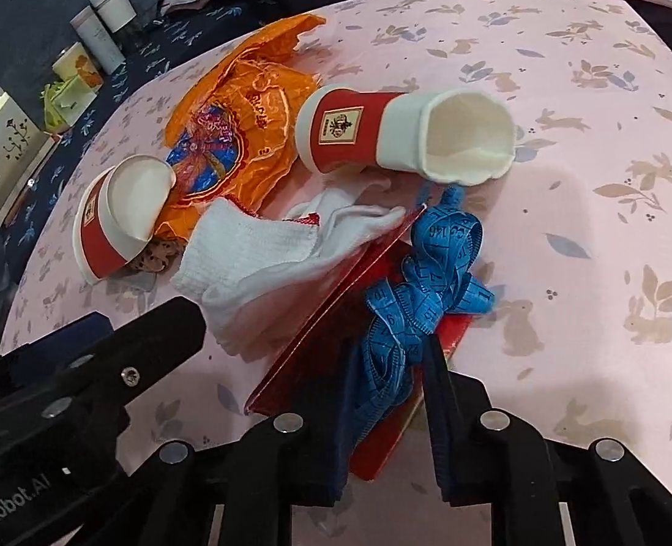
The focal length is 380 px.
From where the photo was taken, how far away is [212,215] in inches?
6.68

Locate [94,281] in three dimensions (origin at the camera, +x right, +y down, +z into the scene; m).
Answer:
(-0.166, 0.007, 0.221)

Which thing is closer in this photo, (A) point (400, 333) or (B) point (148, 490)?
(B) point (148, 490)

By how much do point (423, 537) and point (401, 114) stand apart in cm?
15.1

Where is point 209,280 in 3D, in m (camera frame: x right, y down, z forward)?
(-0.057, 0.004, 0.165)

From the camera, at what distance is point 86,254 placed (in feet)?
0.680

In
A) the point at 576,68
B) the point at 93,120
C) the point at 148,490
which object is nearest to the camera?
the point at 148,490

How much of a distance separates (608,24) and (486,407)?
0.307 meters

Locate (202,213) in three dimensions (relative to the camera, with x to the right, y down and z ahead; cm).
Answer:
(-6.9, -2.9, 18.4)

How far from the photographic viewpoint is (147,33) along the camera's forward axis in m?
0.749

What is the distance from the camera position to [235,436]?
15.6 centimetres

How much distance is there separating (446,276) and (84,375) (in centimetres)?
11.1

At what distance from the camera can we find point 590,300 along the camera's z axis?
0.123 meters

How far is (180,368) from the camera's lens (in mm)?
186

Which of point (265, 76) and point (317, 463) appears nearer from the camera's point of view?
point (317, 463)

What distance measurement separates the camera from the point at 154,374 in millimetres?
97

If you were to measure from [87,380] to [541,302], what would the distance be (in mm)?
151

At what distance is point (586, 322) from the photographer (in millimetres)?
121

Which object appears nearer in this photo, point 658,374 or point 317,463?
point 317,463

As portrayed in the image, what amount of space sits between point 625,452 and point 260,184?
188 mm

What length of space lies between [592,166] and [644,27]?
196mm

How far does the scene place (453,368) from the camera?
134 millimetres

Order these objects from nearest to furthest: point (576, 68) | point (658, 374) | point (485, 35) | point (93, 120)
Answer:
point (658, 374) → point (576, 68) → point (485, 35) → point (93, 120)
